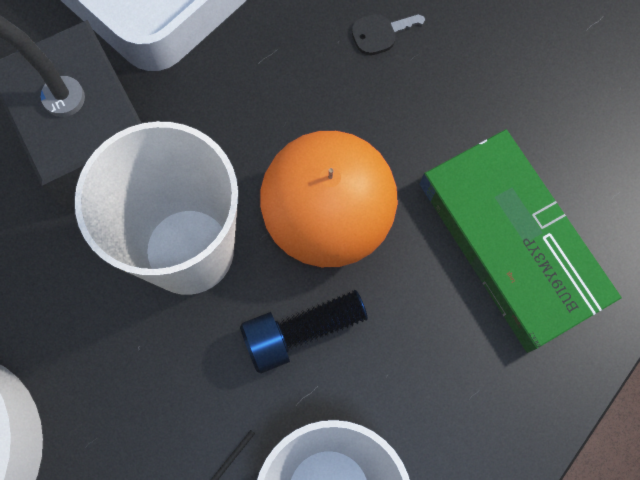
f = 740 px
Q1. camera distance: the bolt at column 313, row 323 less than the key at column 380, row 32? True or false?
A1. true

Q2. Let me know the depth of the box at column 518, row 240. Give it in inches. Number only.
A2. 17.4

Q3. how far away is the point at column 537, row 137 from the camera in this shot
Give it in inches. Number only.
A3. 19.1

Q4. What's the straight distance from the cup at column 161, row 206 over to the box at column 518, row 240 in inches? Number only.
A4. 8.4

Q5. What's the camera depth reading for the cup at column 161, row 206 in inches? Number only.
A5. 17.6

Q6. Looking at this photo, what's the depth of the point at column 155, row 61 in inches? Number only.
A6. 19.0

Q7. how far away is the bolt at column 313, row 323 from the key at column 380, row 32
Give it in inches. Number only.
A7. 8.1

